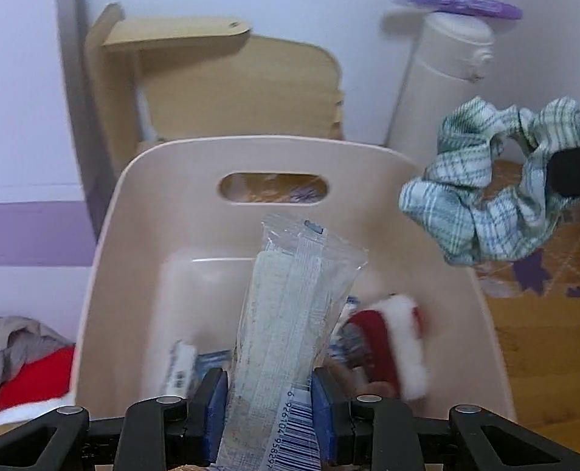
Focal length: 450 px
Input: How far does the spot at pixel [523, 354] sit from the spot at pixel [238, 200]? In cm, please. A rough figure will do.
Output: 27 centimeters
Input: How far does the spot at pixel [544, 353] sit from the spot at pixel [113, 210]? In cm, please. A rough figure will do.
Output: 35 centimeters
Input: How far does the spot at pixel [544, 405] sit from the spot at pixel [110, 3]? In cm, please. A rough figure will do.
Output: 50 centimeters
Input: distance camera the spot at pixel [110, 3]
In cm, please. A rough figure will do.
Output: 33 centimeters
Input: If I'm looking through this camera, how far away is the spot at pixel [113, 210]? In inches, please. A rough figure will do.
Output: 9 inches
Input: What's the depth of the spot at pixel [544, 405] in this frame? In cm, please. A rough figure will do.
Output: 30 centimeters
